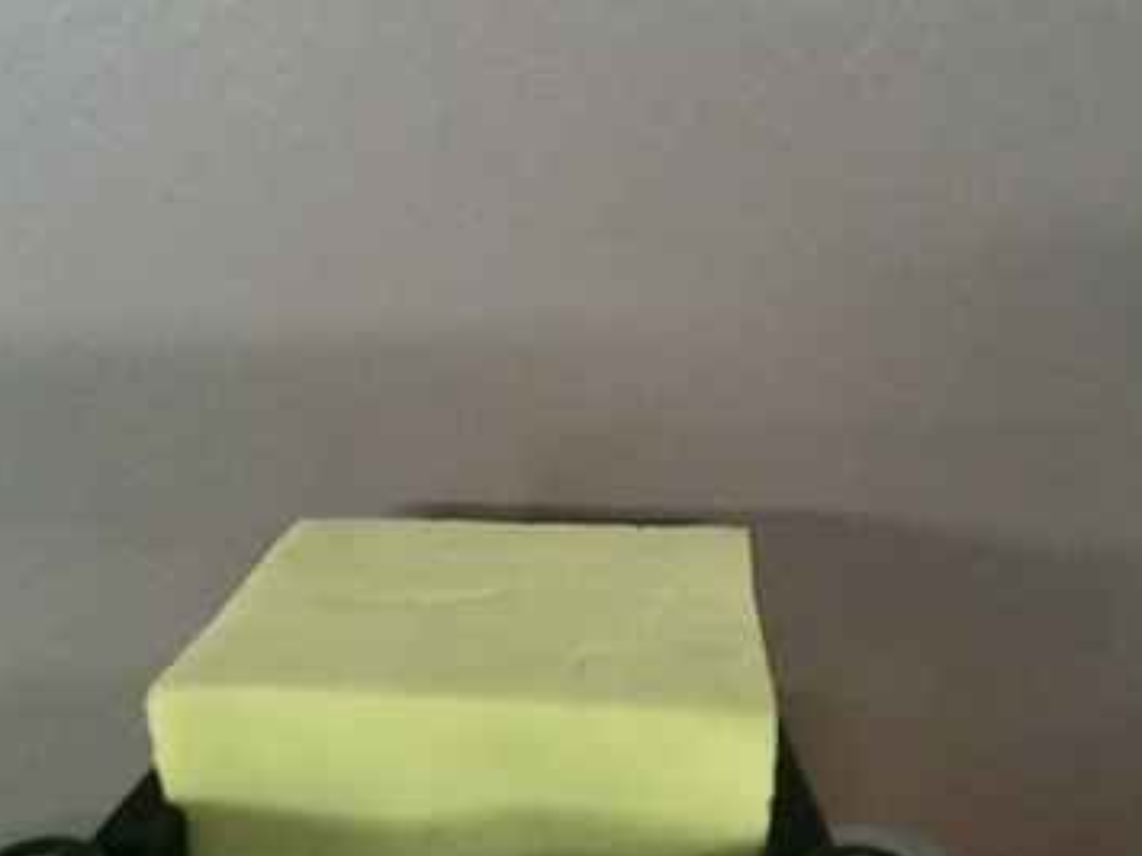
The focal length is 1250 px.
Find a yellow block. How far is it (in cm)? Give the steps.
Pixel: (471, 754)
Edges: (175, 799), (767, 799)
Size in pixels = 767 - 175 = 592 px
Actual size ≈ 6.0 cm
Distance from the camera = focal length * actual size / size in pixels = 1250 * 6.0 / 592 = 12.7 cm
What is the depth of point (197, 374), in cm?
19.3
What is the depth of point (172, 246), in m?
0.19
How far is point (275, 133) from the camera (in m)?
0.18
